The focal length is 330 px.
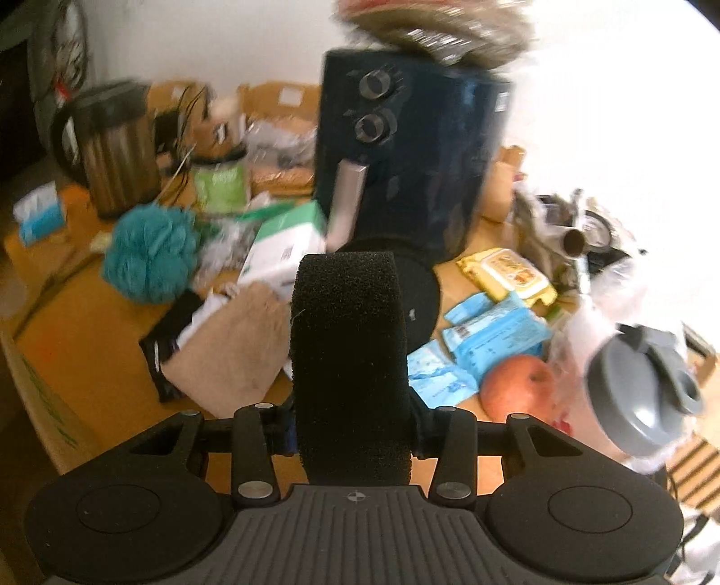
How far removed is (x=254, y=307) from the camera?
312 mm

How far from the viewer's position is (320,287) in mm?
100

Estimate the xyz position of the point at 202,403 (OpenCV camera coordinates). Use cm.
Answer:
(-13.3, 7.9, 26.6)

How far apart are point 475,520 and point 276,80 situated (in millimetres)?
1057

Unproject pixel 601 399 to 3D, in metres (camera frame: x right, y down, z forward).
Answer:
(0.151, 0.054, 0.162)

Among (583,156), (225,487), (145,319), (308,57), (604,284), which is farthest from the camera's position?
(308,57)

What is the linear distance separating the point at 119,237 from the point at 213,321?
0.174m

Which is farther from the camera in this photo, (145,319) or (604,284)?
(145,319)

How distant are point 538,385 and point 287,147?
63.7cm

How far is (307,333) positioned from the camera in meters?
0.097

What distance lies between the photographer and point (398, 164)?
1.210ft

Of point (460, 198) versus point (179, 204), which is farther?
point (179, 204)

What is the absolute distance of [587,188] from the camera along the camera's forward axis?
55.2 centimetres

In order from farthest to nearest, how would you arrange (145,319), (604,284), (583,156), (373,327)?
(583,156) → (145,319) → (604,284) → (373,327)

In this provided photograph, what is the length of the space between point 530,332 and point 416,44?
0.354m

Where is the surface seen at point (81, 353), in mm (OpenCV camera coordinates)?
(-347, 52, 319)

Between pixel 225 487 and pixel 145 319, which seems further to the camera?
pixel 145 319

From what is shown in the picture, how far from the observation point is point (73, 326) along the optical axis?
1.131 ft

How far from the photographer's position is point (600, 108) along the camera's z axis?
0.438m

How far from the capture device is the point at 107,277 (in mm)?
315

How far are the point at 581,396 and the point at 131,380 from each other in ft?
1.386

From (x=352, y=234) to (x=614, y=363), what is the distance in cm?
32.5

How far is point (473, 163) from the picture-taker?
371 mm
